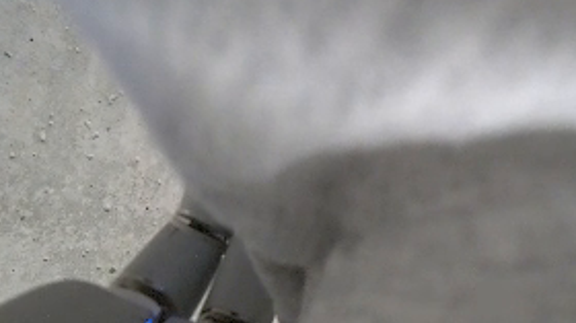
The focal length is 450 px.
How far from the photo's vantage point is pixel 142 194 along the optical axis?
0.434 meters

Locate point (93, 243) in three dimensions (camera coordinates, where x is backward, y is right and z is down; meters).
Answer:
(-0.400, -0.154, 0.065)

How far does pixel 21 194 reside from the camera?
1.141ft

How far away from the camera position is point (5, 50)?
328mm

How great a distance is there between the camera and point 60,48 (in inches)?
13.95

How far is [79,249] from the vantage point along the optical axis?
1.284 ft

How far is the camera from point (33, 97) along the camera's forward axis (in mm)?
345

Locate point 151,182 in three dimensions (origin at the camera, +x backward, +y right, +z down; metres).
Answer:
(-0.438, -0.118, 0.020)

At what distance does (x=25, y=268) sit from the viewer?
1.173 ft

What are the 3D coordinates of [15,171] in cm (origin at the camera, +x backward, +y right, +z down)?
(-34.3, -17.6, 1.0)

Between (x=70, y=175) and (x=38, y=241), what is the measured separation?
0.162ft

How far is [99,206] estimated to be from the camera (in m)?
0.399

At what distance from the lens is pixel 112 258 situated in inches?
16.44
